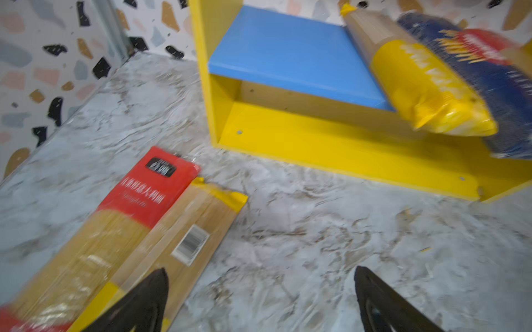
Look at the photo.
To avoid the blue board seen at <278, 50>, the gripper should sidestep left.
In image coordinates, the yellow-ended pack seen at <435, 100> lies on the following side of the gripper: right.
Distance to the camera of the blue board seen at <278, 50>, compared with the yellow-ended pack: farther.
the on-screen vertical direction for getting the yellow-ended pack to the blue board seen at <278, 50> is up
